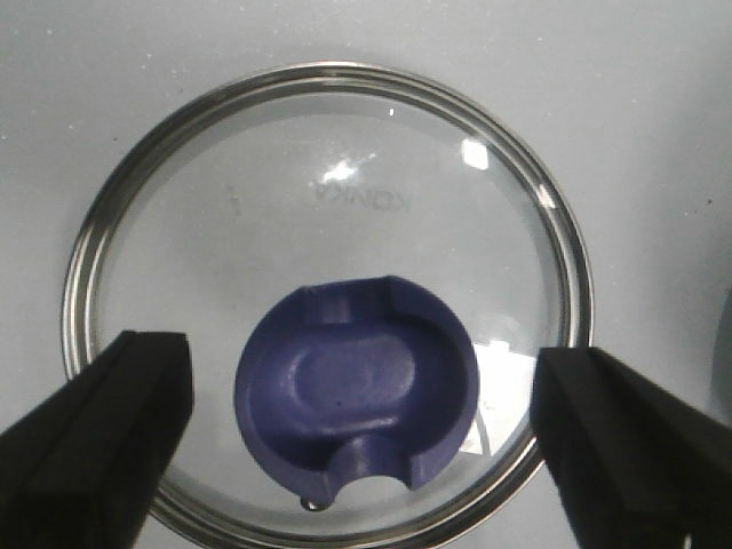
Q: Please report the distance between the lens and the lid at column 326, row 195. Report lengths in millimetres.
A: 193
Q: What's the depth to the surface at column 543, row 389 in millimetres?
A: 100
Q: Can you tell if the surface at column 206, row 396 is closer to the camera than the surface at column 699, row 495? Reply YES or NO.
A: NO
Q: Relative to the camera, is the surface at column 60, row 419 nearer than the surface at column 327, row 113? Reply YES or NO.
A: YES
